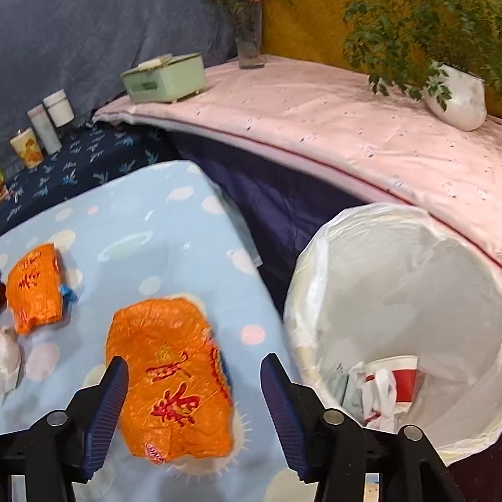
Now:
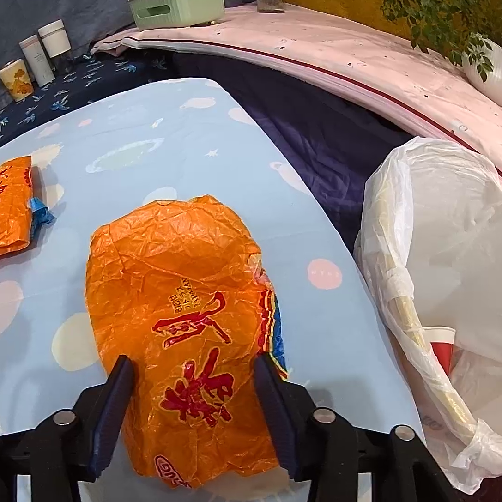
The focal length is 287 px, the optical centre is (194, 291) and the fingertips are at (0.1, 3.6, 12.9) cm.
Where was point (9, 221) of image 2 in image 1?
[47, 301]
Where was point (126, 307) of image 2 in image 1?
[130, 359]
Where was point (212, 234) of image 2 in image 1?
[181, 316]
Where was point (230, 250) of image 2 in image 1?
[191, 325]
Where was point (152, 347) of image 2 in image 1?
[144, 381]
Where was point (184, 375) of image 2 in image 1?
[164, 397]
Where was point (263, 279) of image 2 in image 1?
[211, 342]
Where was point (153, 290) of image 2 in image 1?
[146, 347]
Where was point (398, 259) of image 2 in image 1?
[302, 320]
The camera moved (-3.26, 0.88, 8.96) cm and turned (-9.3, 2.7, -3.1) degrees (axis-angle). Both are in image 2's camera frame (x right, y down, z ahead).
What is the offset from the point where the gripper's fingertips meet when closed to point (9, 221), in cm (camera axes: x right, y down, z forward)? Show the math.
Same point in image 1: (47, 301)
Lens distortion: too large to triangulate
Estimated depth ≈ 16.8 cm
Right of the camera ≈ -13.1 cm
Down from the camera ≈ -4.9 cm
From the fingertips = (right, down, depth) − fingertips = (-13.1, -4.9, 16.8) − (0.1, 3.6, 12.9) = (-13.2, -8.5, 3.9) cm
Between the fingers? no
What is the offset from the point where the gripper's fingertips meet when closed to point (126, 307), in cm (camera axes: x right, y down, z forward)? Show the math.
Same point in image 1: (130, 359)
Lens distortion: too large to triangulate
Estimated depth ≈ 12.4 cm
Right of the camera = (x − centre x) × depth / focal length = (126 − 194) × 12.4 / 287 = -2.9 cm
Down from the camera = (y − centre y) × depth / focal length = (307 − 291) × 12.4 / 287 = 0.7 cm
From the fingertips = (right, down, depth) − fingertips = (-2.9, 0.7, 12.4) − (0.1, 3.6, 12.9) = (-3.0, -2.9, -0.5) cm
Between the fingers? no
